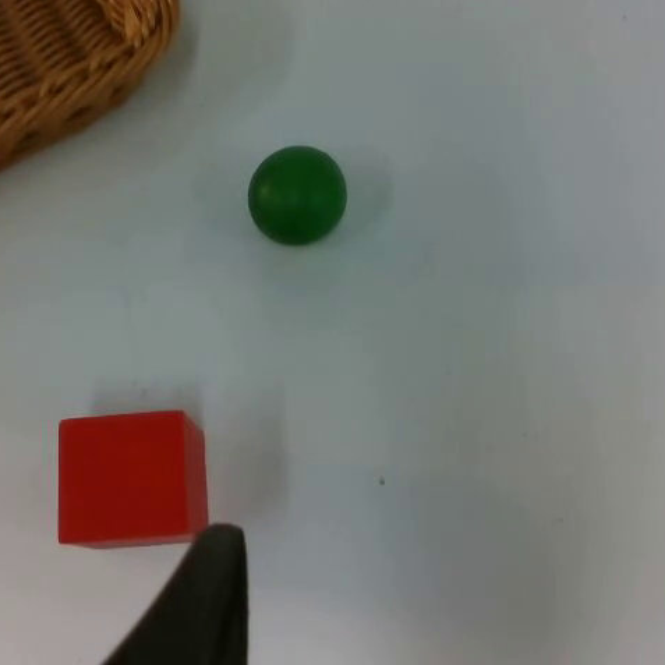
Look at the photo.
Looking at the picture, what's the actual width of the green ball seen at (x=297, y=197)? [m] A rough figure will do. 0.04 meters.
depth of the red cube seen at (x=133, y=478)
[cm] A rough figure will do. 32 centimeters.
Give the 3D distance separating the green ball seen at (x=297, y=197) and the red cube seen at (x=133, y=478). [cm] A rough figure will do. 14 centimeters.
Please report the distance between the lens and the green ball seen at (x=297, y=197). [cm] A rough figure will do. 36 centimeters.
